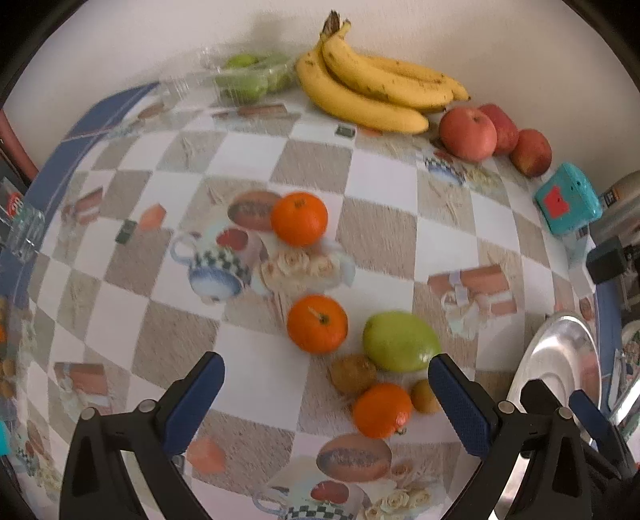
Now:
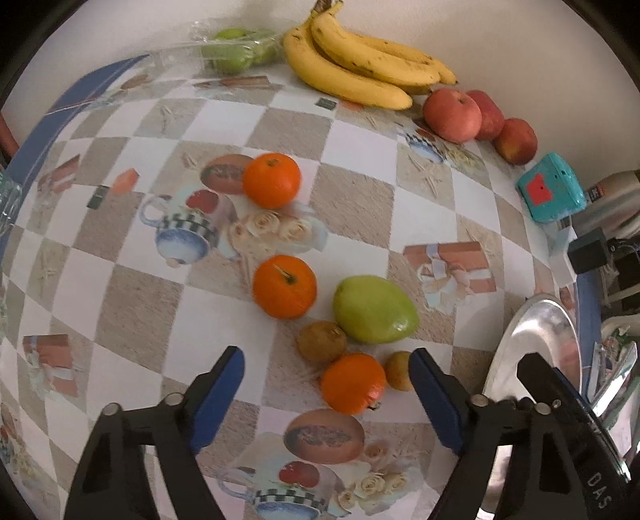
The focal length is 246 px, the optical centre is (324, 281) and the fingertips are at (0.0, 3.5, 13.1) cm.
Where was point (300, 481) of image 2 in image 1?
[331, 498]
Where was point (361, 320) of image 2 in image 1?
[389, 352]
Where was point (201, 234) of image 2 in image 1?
[233, 272]
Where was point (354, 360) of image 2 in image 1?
[383, 390]
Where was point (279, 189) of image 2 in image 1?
[307, 229]
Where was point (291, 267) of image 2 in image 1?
[323, 308]
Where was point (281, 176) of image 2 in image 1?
[308, 216]
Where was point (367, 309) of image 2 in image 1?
[395, 342]
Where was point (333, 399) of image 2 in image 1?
[363, 424]
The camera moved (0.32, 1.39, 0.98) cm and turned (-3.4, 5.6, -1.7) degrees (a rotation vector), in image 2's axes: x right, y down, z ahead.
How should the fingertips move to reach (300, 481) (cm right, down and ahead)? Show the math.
Same point in image 1: (331, 498)
Lens distortion: too large to triangulate
Depth ≈ 12.2 cm
Right of the camera ≈ -1.5 cm
Down from the camera ≈ 13.2 cm
From the fingertips = (right, down, depth) - fingertips = (-1.5, 13.2, 12.2) - (0.0, 3.5, 13.1) = (-1.5, 9.7, -0.9) cm
Between the fingers? no
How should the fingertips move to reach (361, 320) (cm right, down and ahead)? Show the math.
Same point in image 1: (389, 352)
Lens distortion: too large to triangulate
Depth ≈ 13.0 cm
Right of the camera = (x - centre x) · depth / focal length = (361 - 324) · 13.0 / 246 = 2.0 cm
Down from the camera = (y - centre y) · depth / focal length = (320 - 281) · 13.0 / 246 = 2.1 cm
From the fingertips = (right, down, depth) - fingertips = (2.0, 2.1, 13.0) - (0.0, 3.5, 13.1) = (2.0, -1.4, -0.1) cm
Between the fingers? maybe
